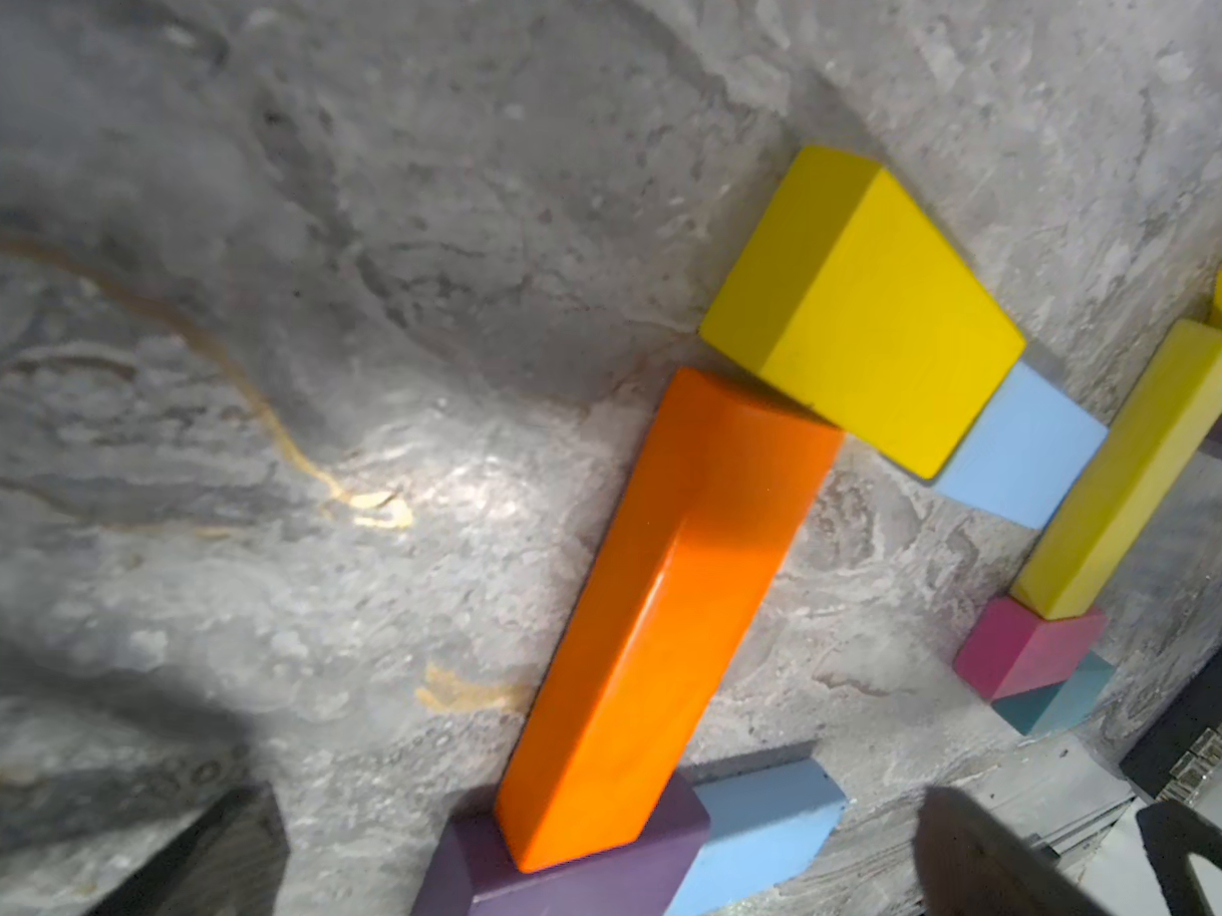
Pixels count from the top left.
Question: longest dimension the orange block at [665, 609]
Answer: ~9.3 cm

